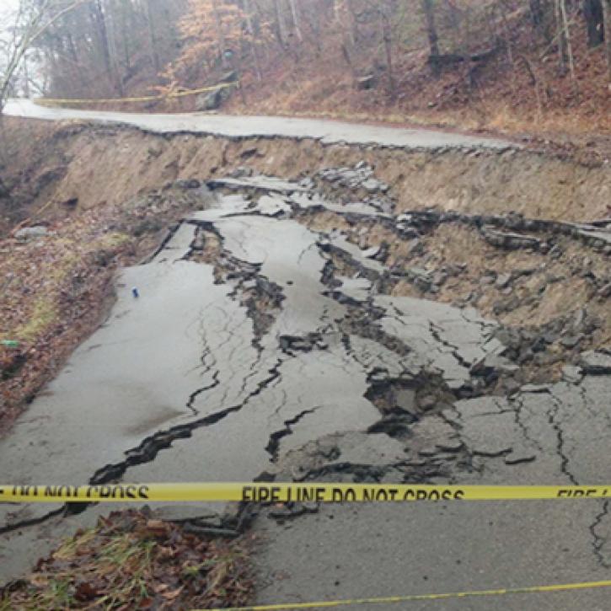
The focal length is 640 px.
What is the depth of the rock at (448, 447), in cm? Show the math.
Edge pixels: (436, 445), (463, 447)
True size: about 21.7 cm
Size in the image = sqrt((463 - 436)^2 + (447 - 445)^2) = 27 px
Distance = focal length * true size / size in the image = 640 * 21.7 / 27 = 514.4 cm
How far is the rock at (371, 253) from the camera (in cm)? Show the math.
Edge pixels: (361, 254), (379, 250)
True size: about 31.8 cm
Size in the image = sqrt((379 - 361)^2 + (254 - 250)^2) = 18 px
Distance = focal length * true size / size in the image = 640 * 31.8 / 18 = 1130.7 cm
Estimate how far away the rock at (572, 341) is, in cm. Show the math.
Edge pixels: (563, 346), (583, 333)
True size: about 24.7 cm
Size in the image = sqrt((583 - 563)^2 + (346 - 333)^2) = 24 px
Distance = focal length * true size / size in the image = 640 * 24.7 / 24 = 658.7 cm
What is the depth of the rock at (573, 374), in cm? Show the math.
Edge pixels: (562, 375), (582, 375)
True size: about 18.9 cm
Size in the image = 582 - 562 = 20 px
Distance = focal length * true size / size in the image = 640 * 18.9 / 20 = 604.8 cm
